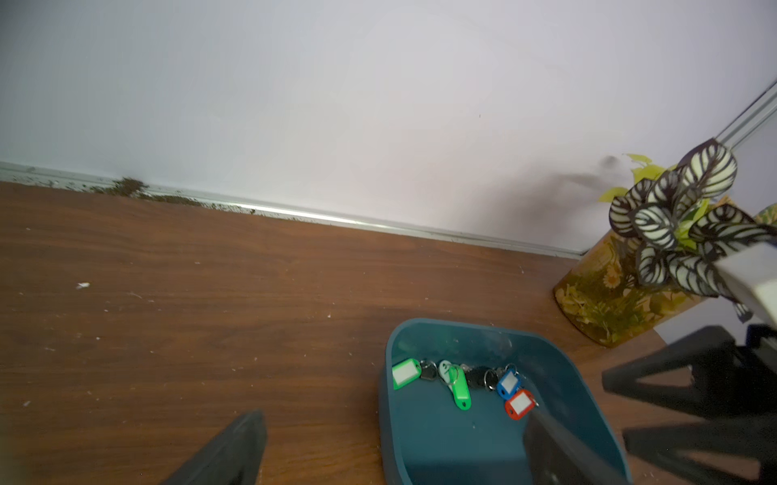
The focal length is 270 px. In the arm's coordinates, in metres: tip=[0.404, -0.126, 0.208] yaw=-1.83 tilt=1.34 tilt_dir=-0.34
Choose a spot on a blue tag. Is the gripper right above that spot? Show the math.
Blue tag: pixel (508, 386)
Spot straight below the gripper: below the picture
Error right in the picture ≈ 0.222 m
Error up in the picture ≈ 0.126 m
Picture right, in the arm's axes = (cos(yaw), sin(yaw)) = (cos(-1.83), sin(-1.83)) = (-0.256, -0.967)
Picture up, in the arm's axes = (-sin(yaw), cos(yaw)) = (0.967, -0.256)
Move = error right × picture right + error up × picture up = 0.222 × (-0.256, -0.967) + 0.126 × (0.967, -0.256) = (0.065, -0.247) m
Goal = tip + move = (0.404, -0.126) + (0.065, -0.247) = (0.469, -0.373) m
Length of the move = √(0.065² + (-0.247)²) = 0.255 m
Lined up (within 0.02 m)? 0.255 ≥ 0.02, so no
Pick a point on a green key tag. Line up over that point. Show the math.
Green key tag: pixel (459, 389)
Spot straight below the gripper: below the picture
Error right in the picture ≈ 0.152 m
Error up in the picture ≈ 0.113 m
Picture right, in the arm's axes = (cos(yaw), sin(yaw)) = (cos(-1.83), sin(-1.83)) = (-0.256, -0.967)
Picture up, in the arm's axes = (-sin(yaw), cos(yaw)) = (0.967, -0.256)
Move = error right × picture right + error up × picture up = 0.152 × (-0.256, -0.967) + 0.113 × (0.967, -0.256) = (0.070, -0.176) m
Goal = tip + move = (0.404, -0.126) + (0.070, -0.176) = (0.474, -0.302) m
Length of the move = √(0.070² + (-0.176)²) = 0.189 m
Lined up already (within 0.02 m)? 0.189 ≥ 0.02, so no
